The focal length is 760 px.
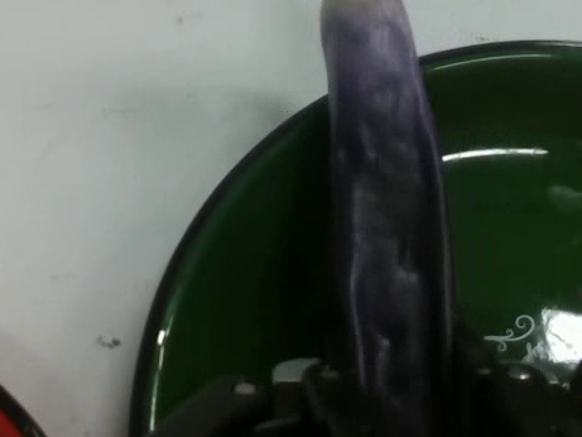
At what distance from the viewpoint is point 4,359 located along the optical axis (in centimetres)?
24.1

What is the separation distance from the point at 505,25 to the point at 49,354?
0.193 metres

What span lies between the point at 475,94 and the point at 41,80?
157 millimetres

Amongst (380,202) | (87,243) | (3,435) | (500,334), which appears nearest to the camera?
(380,202)

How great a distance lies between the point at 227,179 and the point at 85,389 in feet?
0.260

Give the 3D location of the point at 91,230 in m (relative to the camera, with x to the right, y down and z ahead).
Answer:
(-0.067, 0.004, 0.257)

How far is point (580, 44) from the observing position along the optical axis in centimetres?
23.1

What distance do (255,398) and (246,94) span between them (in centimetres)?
16.3

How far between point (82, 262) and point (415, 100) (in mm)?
133

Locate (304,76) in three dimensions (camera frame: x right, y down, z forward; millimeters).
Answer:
(5, -51, 275)

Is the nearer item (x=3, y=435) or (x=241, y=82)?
(x=3, y=435)

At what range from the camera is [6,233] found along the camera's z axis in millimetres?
258

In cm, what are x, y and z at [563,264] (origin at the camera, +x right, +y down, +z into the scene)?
(8.4, 1.4, 23.9)

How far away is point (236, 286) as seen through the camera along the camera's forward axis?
0.224m

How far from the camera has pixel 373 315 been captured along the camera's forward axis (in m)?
0.163

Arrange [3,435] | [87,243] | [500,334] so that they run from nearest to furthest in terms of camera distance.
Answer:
1. [3,435]
2. [500,334]
3. [87,243]

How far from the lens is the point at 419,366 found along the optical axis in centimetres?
16.1

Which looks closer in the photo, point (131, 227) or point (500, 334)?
point (500, 334)

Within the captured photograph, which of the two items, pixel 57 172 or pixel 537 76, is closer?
pixel 537 76

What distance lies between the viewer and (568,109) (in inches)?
9.42

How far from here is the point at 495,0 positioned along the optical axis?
0.926 ft

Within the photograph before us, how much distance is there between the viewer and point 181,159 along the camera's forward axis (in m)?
0.265

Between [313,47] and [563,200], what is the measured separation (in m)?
0.102
